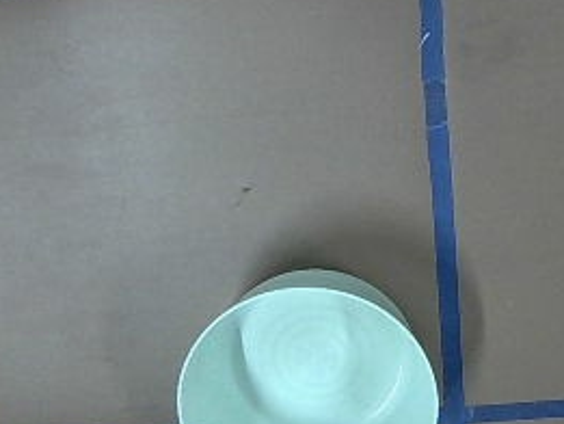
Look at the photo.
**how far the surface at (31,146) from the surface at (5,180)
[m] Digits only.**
0.022

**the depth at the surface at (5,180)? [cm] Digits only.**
50.0

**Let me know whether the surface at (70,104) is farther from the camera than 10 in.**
yes

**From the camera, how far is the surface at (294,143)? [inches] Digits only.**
18.7

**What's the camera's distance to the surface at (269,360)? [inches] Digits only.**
20.3

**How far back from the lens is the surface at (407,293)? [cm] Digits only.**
49.6

